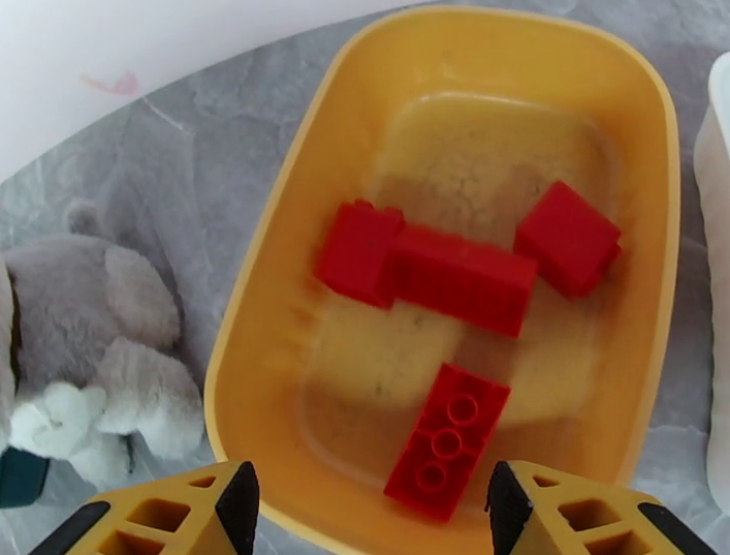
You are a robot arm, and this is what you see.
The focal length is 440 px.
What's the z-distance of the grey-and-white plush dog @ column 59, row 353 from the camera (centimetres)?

15.6

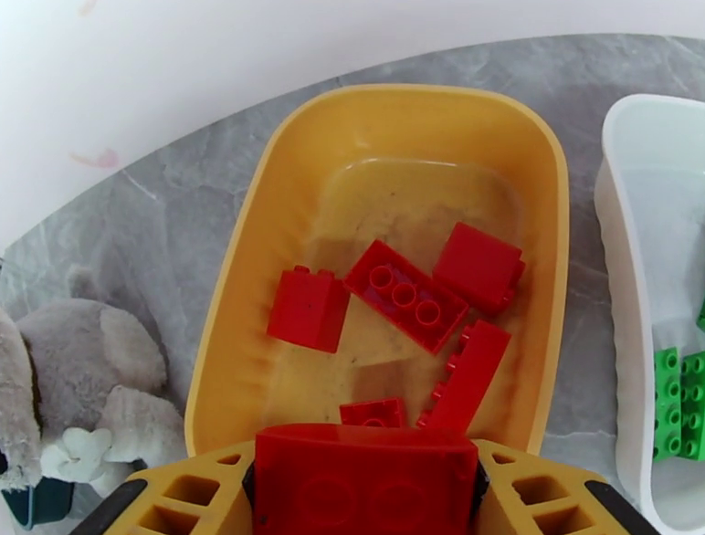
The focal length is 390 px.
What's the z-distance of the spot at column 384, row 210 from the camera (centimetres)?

24.4

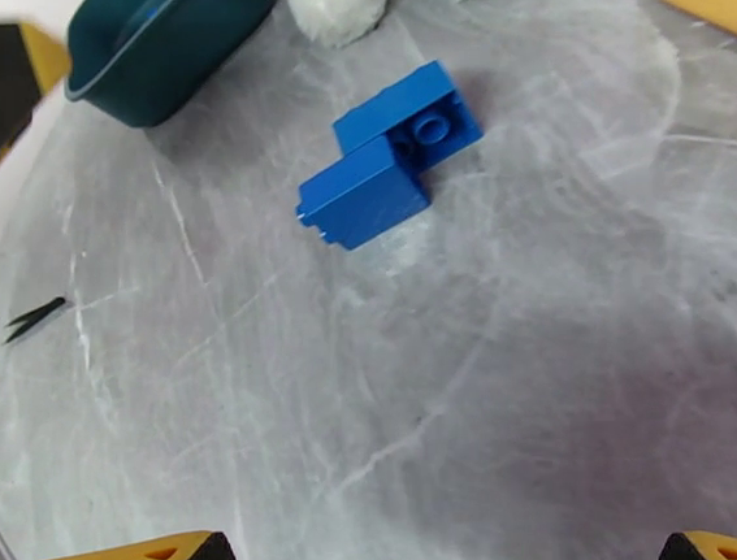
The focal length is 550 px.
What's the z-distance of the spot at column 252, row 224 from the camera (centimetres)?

25.3

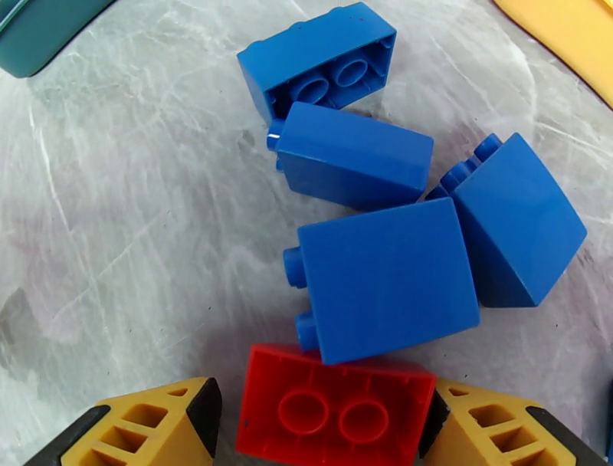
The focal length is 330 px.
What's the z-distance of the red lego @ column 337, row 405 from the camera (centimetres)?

6.9

